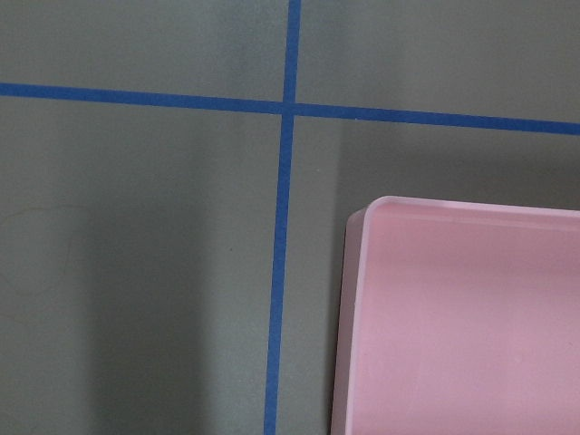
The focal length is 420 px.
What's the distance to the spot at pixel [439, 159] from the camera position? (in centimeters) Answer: The range from the camera to the spot at pixel [439, 159] is 35.2 cm.
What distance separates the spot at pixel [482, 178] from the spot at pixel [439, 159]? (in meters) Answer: Taking depth into account, the spot at pixel [482, 178] and the spot at pixel [439, 159] are 0.041 m apart.
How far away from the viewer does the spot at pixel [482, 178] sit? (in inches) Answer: The z-distance from the camera to the spot at pixel [482, 178] is 13.9 in.
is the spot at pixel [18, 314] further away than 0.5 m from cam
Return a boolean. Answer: False
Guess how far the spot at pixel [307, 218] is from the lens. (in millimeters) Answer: The spot at pixel [307, 218] sits 347 mm from the camera.
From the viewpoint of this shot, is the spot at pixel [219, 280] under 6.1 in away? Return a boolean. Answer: False
